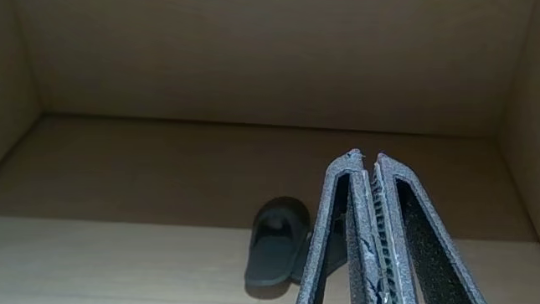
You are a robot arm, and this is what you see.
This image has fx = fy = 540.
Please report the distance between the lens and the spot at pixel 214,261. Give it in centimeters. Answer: 100.3 cm
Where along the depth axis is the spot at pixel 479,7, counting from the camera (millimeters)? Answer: 1162 mm
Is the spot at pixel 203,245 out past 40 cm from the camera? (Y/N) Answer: Y
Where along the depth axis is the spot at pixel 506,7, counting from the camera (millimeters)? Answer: 1155 mm
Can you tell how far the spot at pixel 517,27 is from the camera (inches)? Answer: 46.2 in
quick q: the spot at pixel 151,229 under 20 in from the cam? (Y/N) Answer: N
